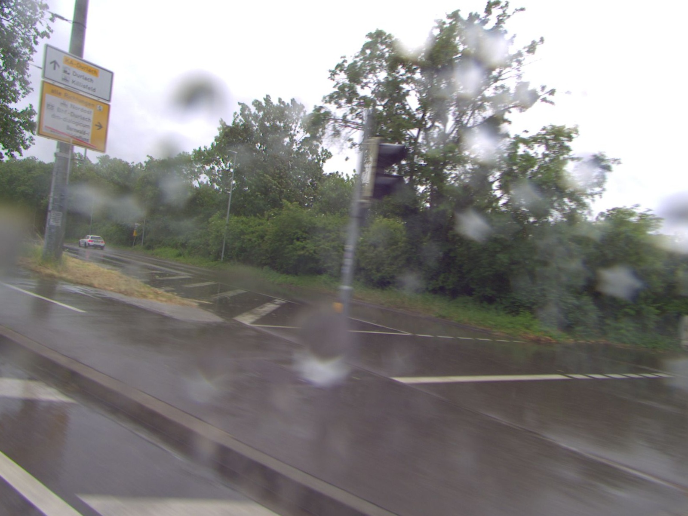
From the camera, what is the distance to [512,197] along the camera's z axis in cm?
1635

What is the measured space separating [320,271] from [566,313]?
13.7 metres

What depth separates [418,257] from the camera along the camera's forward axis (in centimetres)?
1924

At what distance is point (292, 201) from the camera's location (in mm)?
37809

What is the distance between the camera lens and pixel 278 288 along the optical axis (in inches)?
960

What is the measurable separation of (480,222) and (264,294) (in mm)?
14177

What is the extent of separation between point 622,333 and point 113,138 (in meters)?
18.9

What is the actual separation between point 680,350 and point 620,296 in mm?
2562

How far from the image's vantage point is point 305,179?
154 feet

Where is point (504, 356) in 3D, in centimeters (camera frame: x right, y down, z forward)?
(618, 366, 1611)

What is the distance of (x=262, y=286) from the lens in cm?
2596

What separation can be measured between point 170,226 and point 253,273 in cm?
2649

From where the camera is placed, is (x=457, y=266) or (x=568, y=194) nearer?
(x=568, y=194)

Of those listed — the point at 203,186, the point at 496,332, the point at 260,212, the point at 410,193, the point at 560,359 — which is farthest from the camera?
the point at 203,186

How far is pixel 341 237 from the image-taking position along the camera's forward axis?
24505mm

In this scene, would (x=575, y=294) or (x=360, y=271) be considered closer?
(x=575, y=294)

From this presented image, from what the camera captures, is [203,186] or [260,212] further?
[203,186]

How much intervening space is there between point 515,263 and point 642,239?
15.4ft

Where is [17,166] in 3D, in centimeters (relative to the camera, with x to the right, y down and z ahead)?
(-985, -265, 1315)

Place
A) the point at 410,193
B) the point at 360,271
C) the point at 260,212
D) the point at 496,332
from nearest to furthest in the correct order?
the point at 496,332, the point at 410,193, the point at 360,271, the point at 260,212

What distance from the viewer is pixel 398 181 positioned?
57.1 feet

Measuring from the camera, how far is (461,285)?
18696 millimetres

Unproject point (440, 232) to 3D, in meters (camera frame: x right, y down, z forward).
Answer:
(4.18, -1.07, 18.33)
